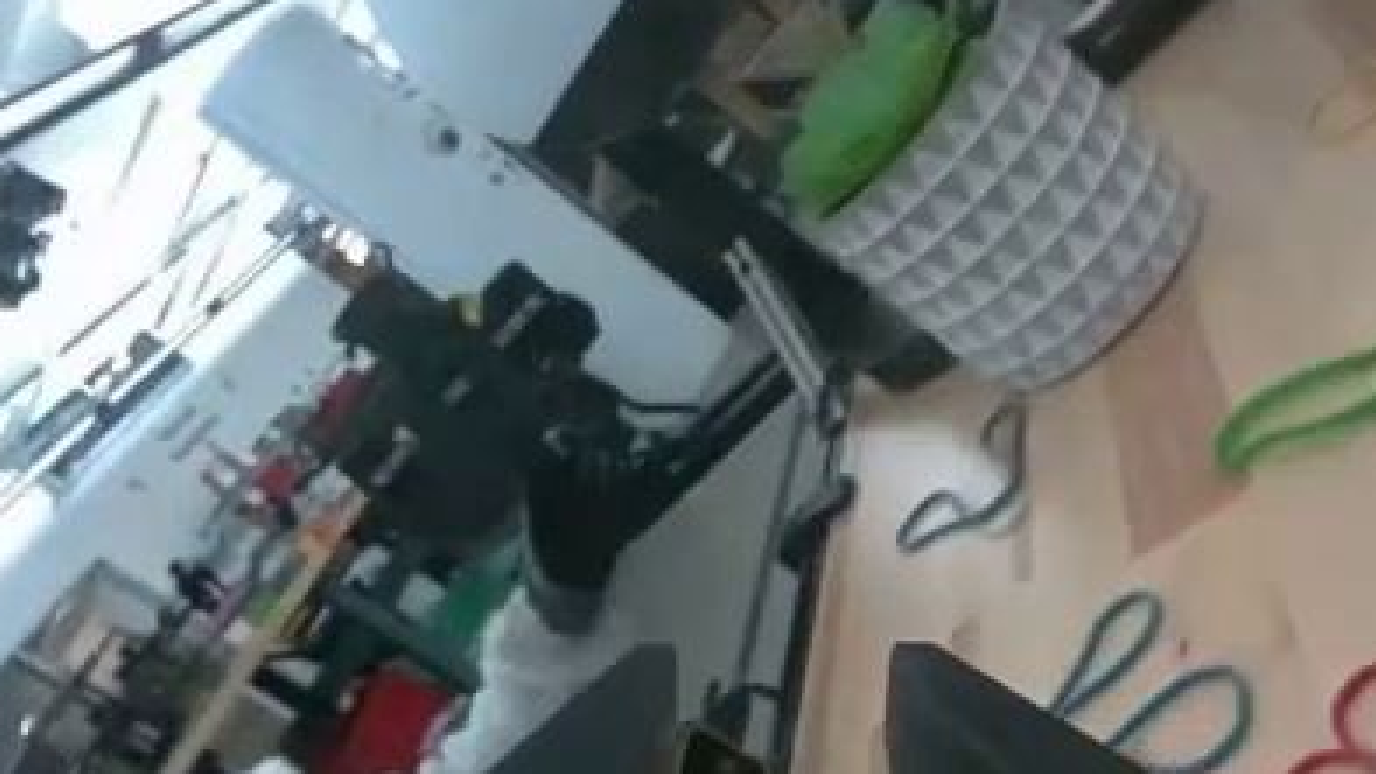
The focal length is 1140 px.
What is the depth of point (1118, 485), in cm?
42.5
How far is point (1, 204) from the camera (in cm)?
400.2
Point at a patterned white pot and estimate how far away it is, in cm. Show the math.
Pixel: (1027, 222)
Edge pixels: (932, 330), (1114, 95)
Apparent size = sqrt((1114 - 932)^2 + (330 - 95)^2) = 297 px
Physical size ≈ 12.3 cm
Distance = focal length * physical size / apparent size = 1140 * 12.3 / 297 = 47.2 cm
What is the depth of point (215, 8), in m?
3.78
